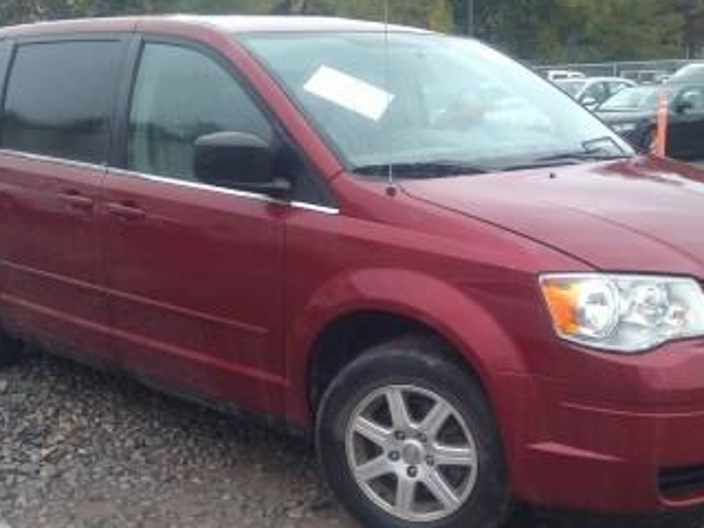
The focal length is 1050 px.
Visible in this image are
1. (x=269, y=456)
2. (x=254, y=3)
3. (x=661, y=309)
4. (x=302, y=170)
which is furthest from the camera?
(x=254, y=3)

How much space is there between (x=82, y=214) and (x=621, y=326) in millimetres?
2519

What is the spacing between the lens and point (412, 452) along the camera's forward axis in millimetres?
3519

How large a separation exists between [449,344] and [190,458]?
156 centimetres

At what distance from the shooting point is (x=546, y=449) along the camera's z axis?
3174 millimetres

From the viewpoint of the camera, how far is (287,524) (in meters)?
3.83

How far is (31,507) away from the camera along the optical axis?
4.01 metres

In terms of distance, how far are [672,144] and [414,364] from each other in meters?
15.8

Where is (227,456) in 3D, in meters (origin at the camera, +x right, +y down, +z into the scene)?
(-0.53, 0.81, 4.46)

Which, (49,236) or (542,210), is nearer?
(542,210)

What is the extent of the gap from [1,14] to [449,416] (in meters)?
51.2

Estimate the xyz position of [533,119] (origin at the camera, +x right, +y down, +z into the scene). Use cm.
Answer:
(76, -61, 439)

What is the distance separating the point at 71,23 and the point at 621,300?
127 inches

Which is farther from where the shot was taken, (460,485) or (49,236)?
(49,236)

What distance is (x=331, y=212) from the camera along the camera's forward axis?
11.9 feet

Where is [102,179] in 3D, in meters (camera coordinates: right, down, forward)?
(-1.07, -0.36, 4.50)

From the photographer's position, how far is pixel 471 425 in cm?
332

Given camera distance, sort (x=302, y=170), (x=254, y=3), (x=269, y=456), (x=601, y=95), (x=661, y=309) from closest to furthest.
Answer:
(x=661, y=309) → (x=302, y=170) → (x=269, y=456) → (x=601, y=95) → (x=254, y=3)

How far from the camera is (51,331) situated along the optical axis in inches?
197

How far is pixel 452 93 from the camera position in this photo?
14.3 feet

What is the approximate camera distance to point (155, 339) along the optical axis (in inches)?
172

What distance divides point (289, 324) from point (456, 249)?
79 cm
